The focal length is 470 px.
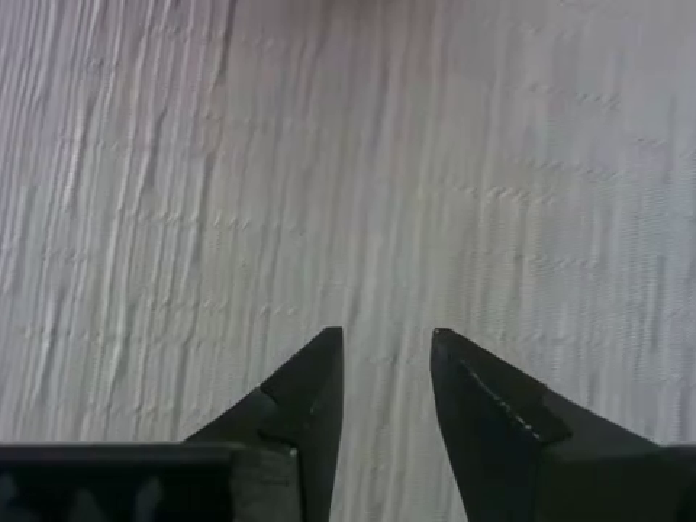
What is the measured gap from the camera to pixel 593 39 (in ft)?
0.51

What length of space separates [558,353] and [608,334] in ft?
0.06

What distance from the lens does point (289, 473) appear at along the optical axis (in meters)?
0.05

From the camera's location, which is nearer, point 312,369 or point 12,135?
point 312,369

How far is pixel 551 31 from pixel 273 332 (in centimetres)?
13.2

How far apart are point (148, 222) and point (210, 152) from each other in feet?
0.09

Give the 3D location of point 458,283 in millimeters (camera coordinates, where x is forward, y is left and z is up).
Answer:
(143, -34, -7)

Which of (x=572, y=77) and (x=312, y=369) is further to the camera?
(x=572, y=77)

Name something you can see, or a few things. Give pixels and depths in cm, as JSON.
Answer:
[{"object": "mat", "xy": [315, 174], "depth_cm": 14.1}]

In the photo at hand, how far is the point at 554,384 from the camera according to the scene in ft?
0.47

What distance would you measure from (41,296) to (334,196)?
87 mm

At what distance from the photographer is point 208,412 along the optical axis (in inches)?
5.20

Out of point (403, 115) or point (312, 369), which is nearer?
point (312, 369)

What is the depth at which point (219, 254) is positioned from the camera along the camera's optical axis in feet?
0.45

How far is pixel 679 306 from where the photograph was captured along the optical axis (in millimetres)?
152

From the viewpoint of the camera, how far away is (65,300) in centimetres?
13.0

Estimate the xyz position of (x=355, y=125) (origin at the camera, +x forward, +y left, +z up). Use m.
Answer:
(0.143, -0.002, 0.041)

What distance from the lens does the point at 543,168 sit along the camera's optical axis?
5.90 inches
